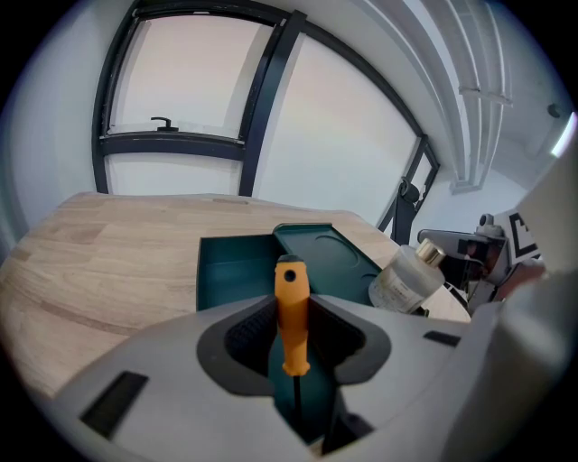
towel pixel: not visible
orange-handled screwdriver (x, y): x=291, y=302
